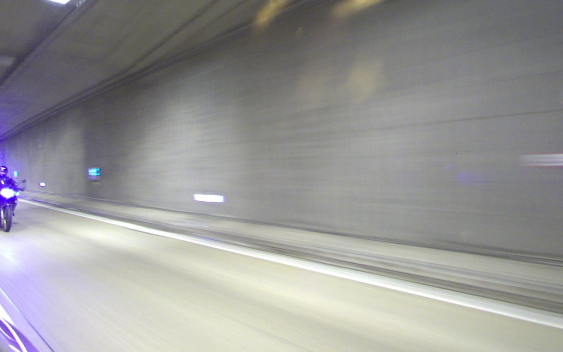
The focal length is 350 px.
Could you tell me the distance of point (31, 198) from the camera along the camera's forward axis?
2271 centimetres

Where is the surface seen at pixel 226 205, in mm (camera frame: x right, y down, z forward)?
(-1478, 780, 9540)

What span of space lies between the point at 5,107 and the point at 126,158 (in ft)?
38.2

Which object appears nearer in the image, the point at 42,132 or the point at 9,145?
the point at 42,132

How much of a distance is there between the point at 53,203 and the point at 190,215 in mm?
11438

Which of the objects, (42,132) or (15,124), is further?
(15,124)

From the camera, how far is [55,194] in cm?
2169

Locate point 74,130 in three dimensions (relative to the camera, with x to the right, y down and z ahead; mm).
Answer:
(-10731, -2308, 18468)

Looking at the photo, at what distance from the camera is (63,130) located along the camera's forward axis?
20.0 m

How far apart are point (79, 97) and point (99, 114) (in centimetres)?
192

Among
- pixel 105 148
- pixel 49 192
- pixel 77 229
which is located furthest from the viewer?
pixel 49 192

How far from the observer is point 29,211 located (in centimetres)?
1537

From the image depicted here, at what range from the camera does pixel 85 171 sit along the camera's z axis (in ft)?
57.5

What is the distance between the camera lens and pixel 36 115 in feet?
71.8

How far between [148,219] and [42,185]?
18.2 meters

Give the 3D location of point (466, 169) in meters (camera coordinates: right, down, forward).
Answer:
(2.88, -0.11, 5.29)

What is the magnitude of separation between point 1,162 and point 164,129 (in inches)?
1510

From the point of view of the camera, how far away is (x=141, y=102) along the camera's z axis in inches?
503

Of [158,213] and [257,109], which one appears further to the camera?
[158,213]

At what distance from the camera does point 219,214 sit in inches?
386

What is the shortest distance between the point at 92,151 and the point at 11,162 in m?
23.5

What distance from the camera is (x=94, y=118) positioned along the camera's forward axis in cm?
1629

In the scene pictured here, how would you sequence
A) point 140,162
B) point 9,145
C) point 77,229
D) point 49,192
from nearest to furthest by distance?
point 77,229 < point 140,162 < point 49,192 < point 9,145
